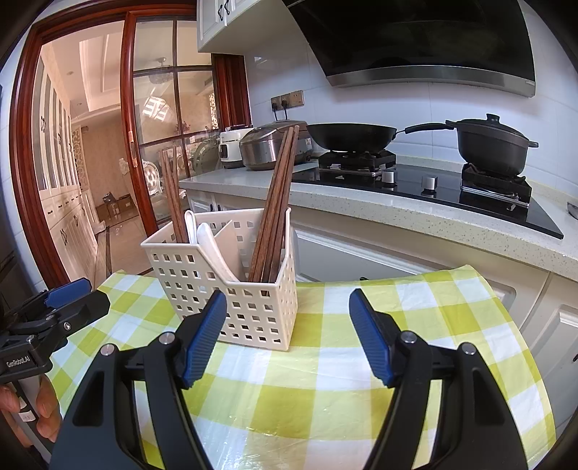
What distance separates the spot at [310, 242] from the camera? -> 23.9 inches
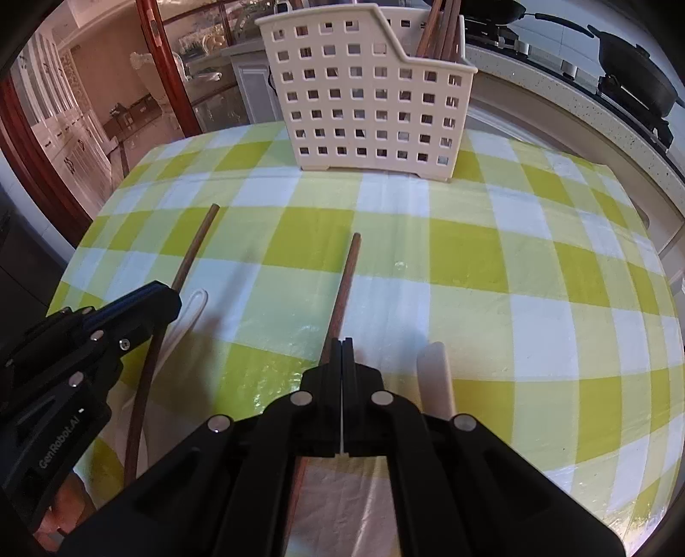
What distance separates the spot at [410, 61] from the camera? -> 4.7 inches
